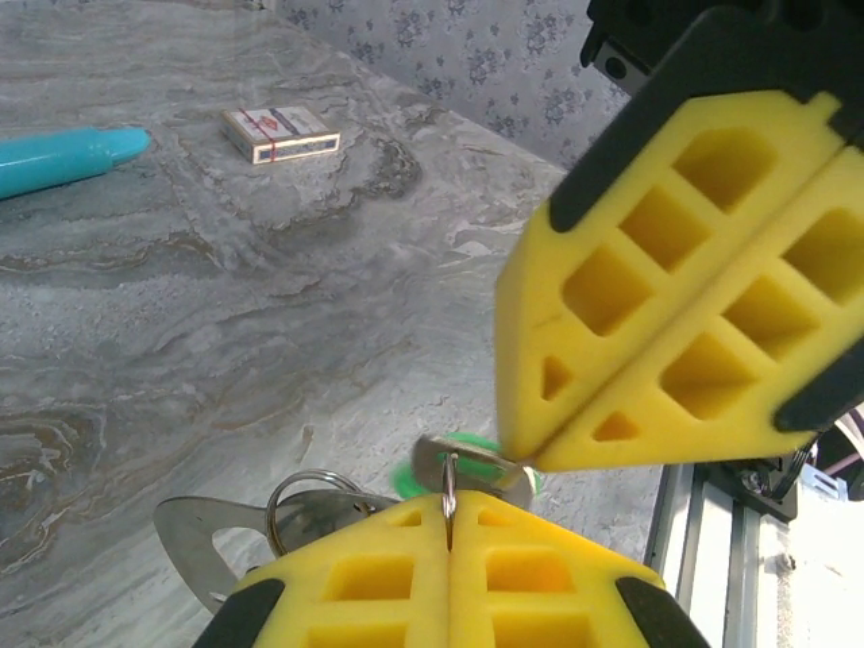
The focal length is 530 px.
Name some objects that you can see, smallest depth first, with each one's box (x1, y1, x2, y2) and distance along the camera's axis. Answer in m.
1. turquoise marker: [0, 128, 150, 200], 0.342 m
2. small playing card box: [221, 107, 340, 165], 0.453 m

